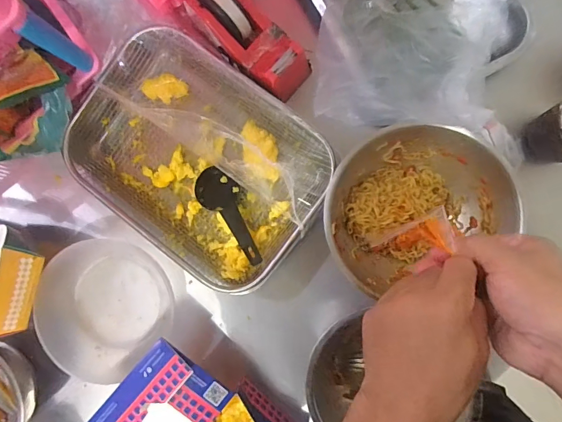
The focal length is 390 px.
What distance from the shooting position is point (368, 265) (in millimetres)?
466

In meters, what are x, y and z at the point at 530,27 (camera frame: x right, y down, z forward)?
(0.276, -0.205, 0.446)

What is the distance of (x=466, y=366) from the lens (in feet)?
0.889

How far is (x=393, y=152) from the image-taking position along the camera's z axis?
45.8cm

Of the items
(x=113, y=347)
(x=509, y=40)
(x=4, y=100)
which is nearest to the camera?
(x=4, y=100)

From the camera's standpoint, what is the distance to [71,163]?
447mm

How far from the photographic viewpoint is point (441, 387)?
268mm

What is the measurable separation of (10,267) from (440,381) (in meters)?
0.433

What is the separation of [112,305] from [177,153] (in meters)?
0.222

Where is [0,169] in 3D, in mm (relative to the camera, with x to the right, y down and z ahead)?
(-421, -62, 553)

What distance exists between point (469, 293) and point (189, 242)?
12.10 inches

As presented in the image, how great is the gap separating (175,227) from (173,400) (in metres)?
0.197

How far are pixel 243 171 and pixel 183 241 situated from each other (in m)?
0.119

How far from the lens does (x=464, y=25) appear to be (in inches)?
18.07

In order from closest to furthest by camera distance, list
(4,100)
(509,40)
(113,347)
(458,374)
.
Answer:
(458,374) < (4,100) < (509,40) < (113,347)

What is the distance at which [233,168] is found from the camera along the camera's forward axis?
42.6cm

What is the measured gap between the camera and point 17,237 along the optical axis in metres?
0.484

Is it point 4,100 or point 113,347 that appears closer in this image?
point 4,100

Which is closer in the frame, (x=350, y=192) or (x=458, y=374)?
(x=458, y=374)

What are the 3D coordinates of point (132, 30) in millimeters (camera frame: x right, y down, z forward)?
(-181, -218, 455)

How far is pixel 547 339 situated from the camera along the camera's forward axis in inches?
10.70

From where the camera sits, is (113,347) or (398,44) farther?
(113,347)

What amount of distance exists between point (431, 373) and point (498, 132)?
31.6 centimetres
